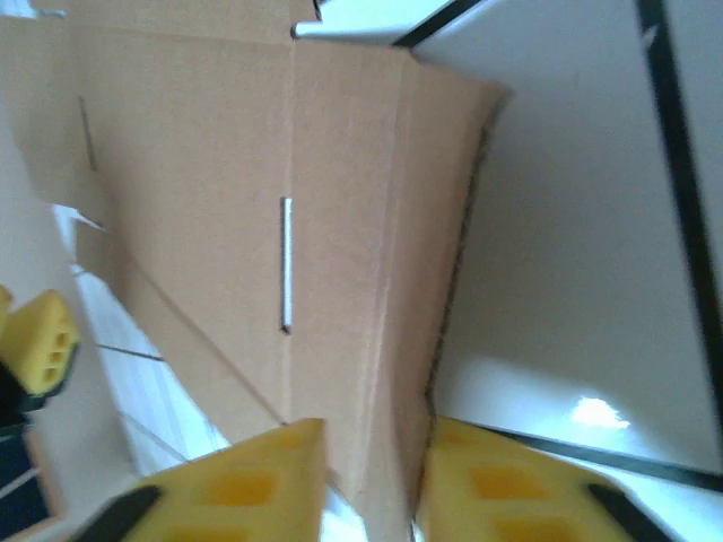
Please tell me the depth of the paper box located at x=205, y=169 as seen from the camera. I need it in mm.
I'd estimate 190 millimeters.
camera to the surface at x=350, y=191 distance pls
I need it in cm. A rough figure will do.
I'd estimate 11 centimeters.
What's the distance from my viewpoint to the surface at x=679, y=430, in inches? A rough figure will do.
That's 3 inches.
